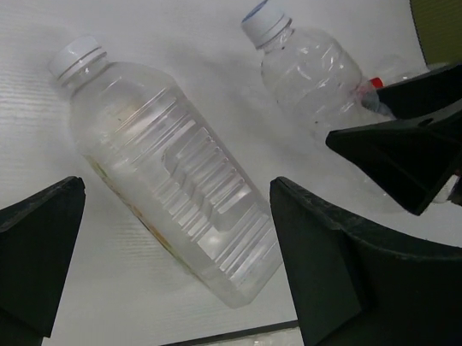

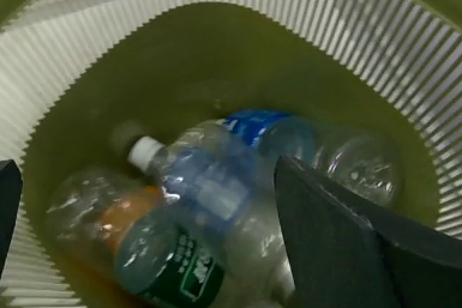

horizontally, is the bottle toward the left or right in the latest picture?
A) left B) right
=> B)
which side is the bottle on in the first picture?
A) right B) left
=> B)
